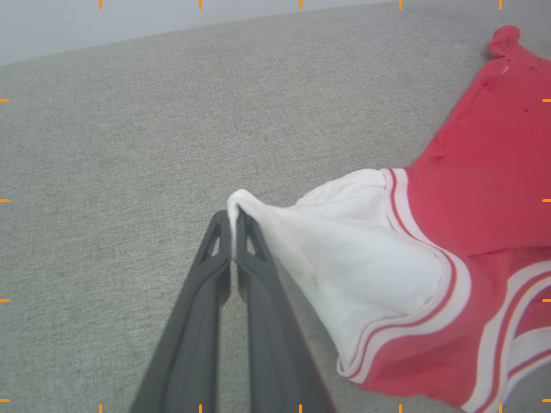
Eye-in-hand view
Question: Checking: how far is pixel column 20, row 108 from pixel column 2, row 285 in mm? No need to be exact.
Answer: 197

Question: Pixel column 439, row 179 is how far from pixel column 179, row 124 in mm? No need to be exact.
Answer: 212

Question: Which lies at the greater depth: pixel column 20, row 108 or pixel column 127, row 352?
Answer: pixel column 20, row 108

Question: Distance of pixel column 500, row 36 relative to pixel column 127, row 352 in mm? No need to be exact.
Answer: 480

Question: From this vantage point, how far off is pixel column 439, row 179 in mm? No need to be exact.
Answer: 211

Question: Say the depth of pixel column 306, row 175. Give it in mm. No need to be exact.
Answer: 216

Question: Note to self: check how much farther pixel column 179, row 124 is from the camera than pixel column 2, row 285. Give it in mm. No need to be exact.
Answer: 78

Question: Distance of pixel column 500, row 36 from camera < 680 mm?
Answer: Yes

